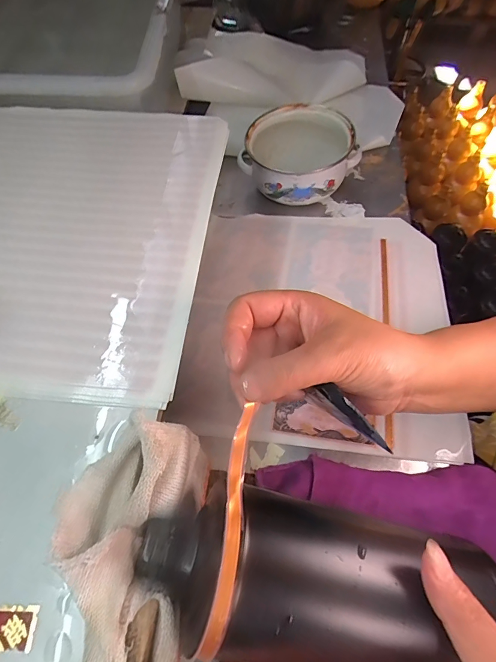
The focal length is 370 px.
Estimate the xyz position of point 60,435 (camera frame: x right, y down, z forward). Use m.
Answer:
(-0.116, 0.065, 0.232)

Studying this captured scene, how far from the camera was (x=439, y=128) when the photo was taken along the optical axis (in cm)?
115.8

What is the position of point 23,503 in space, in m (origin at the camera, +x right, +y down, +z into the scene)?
(-0.128, 0.099, 0.214)

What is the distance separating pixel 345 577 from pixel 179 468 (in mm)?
103

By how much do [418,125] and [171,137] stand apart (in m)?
1.129

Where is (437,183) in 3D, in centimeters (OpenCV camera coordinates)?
(56.0, -43.6, 110.4)

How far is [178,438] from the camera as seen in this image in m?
0.207

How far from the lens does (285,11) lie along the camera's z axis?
0.681 metres

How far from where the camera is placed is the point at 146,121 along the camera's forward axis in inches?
14.53

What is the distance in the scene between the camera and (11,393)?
0.242 metres

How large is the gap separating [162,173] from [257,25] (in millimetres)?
640

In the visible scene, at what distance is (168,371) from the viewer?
0.248 metres

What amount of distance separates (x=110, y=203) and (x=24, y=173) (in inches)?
3.69

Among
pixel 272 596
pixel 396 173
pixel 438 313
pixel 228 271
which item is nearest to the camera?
pixel 272 596

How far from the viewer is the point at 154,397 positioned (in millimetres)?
240

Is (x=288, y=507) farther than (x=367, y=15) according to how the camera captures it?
No

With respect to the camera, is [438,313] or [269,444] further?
[438,313]

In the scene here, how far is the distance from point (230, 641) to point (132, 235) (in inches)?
10.77

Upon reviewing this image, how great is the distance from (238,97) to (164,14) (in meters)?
0.145

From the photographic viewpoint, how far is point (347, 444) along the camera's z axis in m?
0.343

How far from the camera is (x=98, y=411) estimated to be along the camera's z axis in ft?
0.777

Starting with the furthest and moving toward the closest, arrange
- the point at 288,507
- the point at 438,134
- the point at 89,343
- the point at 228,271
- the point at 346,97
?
the point at 438,134, the point at 346,97, the point at 228,271, the point at 89,343, the point at 288,507

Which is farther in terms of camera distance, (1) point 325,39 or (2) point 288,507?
(1) point 325,39
